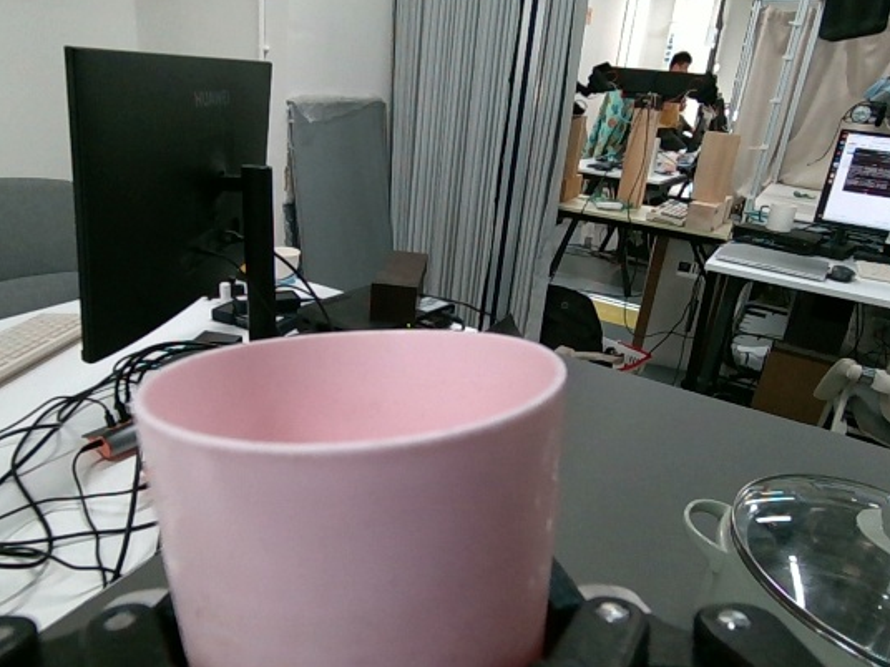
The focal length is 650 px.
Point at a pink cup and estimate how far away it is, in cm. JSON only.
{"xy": [357, 481], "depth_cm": 8.4}
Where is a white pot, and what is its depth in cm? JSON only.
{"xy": [847, 559], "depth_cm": 48.3}
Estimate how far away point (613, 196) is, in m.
2.792
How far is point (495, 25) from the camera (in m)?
2.203
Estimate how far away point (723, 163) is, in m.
2.369
